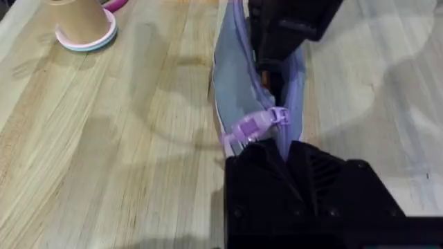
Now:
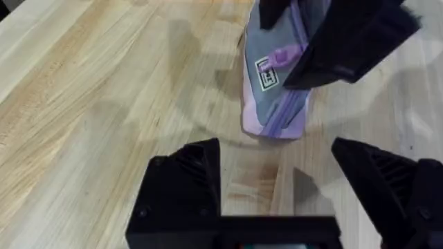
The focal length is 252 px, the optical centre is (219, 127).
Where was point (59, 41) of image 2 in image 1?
out of view
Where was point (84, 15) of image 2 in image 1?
[24, 99]
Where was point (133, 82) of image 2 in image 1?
[99, 172]
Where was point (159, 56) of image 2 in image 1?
[122, 128]
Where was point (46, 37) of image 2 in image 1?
out of view
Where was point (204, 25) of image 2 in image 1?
[164, 74]
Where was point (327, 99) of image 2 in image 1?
[321, 129]
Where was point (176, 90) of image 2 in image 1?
[151, 168]
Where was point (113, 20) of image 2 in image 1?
[59, 96]
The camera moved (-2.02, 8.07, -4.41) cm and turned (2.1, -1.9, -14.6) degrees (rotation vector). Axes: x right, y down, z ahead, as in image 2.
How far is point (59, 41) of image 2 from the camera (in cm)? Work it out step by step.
Match in image 1: out of view, so can't triangulate
Depth ≈ 33.5 cm
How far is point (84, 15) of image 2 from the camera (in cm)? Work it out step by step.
Match in image 1: (24, 99)
Lens distortion: small
Corrected for the turn = (24, 99) rotated by (-2.1, 1.9, 14.6) degrees = (50, 63)
Parallax in y = 63 - 15 = 48 px
Pixels from centre = 63 - 127 = -64 px
Depth = (focal length × move down - pixels from centre × move ahead) / parallax = (252 × 8.07 - (-64) × (-4.41)) / 48 = (2033.64 - 282.24) / 48 = 1751.4 / 48 = 36.5 cm
